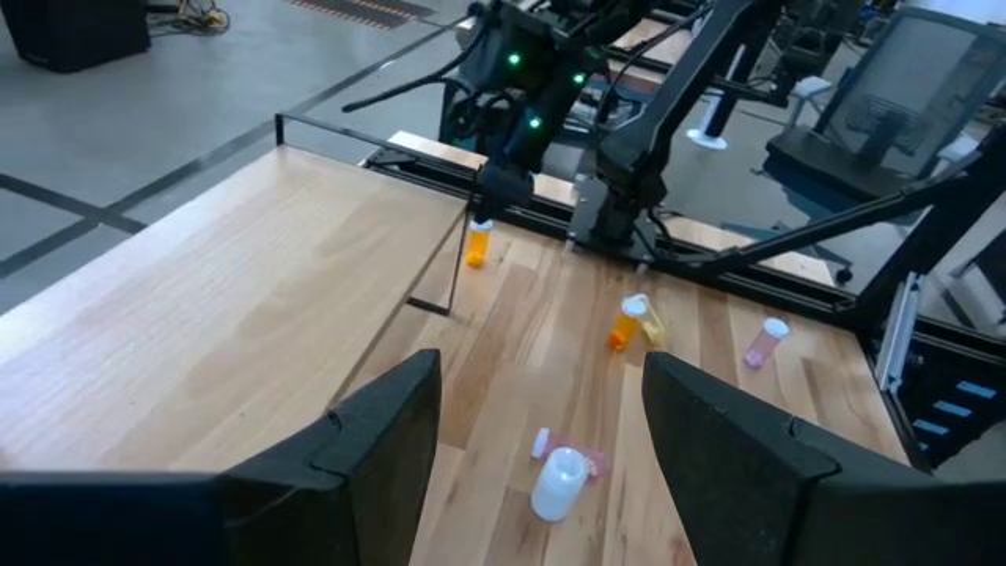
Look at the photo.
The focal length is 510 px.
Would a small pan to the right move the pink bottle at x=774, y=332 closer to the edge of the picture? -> No
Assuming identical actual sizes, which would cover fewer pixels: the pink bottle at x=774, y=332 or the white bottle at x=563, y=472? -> The pink bottle
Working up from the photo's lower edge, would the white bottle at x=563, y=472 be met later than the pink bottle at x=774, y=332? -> No
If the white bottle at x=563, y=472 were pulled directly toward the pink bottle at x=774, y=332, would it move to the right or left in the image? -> Right
